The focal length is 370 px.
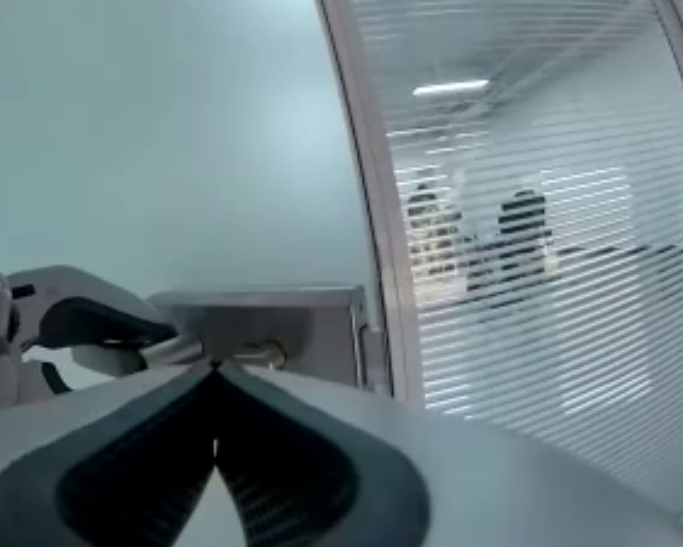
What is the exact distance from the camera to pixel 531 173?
750 millimetres

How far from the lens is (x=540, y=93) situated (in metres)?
0.741

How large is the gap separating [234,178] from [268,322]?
1.620ft

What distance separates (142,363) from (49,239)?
602 mm

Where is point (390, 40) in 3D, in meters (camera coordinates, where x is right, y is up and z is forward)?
(0.123, 0.455, 0.662)

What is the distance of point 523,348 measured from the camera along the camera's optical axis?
774mm

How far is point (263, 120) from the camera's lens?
64.6cm

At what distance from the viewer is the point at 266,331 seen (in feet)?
0.732

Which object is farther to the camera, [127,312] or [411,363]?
[411,363]

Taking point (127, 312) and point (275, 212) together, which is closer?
point (127, 312)

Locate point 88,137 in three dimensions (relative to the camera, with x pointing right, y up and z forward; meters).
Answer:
(-0.496, 0.259, 0.574)

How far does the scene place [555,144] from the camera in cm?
75.7

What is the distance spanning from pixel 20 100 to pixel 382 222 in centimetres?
82.3

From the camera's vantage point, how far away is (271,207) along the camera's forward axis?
0.664m

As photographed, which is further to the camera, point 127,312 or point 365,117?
point 365,117

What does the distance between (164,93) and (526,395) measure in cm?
95.7

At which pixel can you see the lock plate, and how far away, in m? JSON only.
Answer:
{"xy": [283, 331], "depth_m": 0.219}

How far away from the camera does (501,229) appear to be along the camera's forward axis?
2.446 ft
